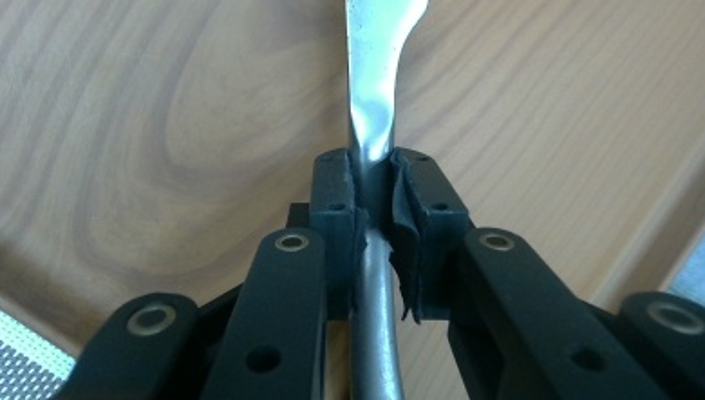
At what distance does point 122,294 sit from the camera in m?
0.10

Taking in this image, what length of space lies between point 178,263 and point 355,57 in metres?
0.07

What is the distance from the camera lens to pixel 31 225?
0.09 metres

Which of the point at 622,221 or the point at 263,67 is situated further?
the point at 622,221

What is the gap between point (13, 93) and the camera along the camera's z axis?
9.2cm

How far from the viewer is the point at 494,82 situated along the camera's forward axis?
0.409 feet

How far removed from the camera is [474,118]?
123mm

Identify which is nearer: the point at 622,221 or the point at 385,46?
the point at 385,46

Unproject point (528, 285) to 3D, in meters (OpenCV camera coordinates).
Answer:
(0.028, 0.013, 0.062)

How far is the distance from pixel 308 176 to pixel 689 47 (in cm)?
14.7

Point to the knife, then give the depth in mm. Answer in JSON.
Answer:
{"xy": [371, 100], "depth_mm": 99}

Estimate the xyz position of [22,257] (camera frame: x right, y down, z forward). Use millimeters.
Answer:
(-80, 14, 92)

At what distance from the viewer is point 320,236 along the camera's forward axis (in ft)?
0.25

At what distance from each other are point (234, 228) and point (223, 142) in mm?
24

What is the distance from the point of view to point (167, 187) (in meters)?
0.10

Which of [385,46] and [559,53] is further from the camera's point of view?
[559,53]

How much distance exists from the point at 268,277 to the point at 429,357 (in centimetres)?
7.8

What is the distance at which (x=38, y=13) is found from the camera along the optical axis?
0.09 m
